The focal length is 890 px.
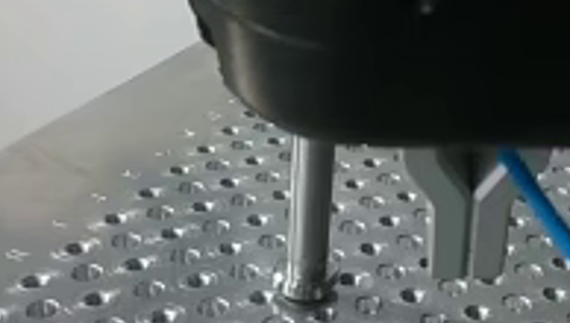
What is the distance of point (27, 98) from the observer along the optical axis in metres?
1.568

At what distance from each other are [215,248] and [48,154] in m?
0.088

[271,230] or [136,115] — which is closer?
[271,230]

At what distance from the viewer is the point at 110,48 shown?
4.764 ft

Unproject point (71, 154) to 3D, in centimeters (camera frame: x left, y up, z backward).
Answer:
(7.7, 0.2, -33.9)

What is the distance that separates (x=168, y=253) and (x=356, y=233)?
0.199 ft

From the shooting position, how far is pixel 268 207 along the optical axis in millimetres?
307

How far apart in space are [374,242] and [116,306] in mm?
84

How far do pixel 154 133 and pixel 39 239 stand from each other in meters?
0.084

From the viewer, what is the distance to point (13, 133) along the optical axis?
161.4cm

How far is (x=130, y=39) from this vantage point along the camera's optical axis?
4.685 ft

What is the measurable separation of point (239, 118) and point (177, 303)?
13.1 centimetres

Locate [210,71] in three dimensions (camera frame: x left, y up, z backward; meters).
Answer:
(0.034, 0.041, -0.418)

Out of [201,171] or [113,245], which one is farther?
[201,171]

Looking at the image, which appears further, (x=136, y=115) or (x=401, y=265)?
(x=136, y=115)

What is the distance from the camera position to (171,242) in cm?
28.4

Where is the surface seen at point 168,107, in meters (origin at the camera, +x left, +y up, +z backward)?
(0.047, 0.022, -0.380)

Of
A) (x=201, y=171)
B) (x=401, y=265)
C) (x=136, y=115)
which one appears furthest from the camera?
(x=136, y=115)

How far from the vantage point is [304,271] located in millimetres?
255

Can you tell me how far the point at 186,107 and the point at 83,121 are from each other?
4.2 cm

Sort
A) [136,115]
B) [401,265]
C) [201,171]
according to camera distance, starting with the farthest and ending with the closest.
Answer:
[136,115], [201,171], [401,265]

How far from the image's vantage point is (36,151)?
0.339 meters

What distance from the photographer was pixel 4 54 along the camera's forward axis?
1551mm
